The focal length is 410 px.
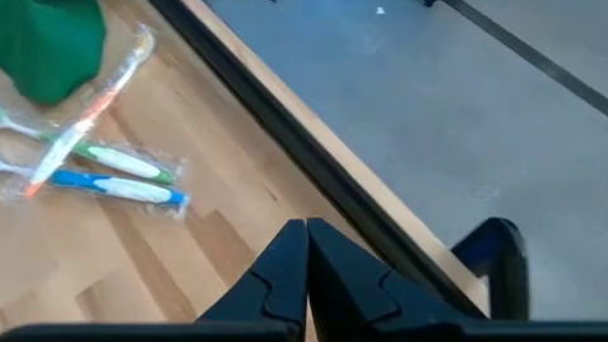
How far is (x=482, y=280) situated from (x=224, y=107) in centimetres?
23.6

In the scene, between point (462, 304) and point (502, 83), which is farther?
point (502, 83)

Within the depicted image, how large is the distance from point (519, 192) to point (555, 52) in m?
0.69

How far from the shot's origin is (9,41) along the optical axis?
13.75 inches

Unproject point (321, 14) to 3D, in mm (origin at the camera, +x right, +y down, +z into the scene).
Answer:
(71, -644, 1691)

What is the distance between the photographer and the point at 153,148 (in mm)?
328

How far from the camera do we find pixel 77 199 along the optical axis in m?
0.30

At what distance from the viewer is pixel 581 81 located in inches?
63.17

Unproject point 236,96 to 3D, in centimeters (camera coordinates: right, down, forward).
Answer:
(-6.0, -6.6, 35.9)

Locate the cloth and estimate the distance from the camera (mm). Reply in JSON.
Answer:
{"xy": [43, 35], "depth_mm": 327}

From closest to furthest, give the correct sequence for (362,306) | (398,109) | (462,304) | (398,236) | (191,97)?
(362,306) → (462,304) → (398,236) → (191,97) → (398,109)

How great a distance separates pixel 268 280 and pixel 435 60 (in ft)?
5.47

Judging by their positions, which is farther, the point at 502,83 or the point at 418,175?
the point at 502,83

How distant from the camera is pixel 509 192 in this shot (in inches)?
52.78

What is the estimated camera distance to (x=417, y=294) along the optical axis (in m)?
0.07

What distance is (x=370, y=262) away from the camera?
7.9cm

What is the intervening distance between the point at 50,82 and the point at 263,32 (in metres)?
1.38

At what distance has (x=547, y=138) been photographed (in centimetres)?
145.7
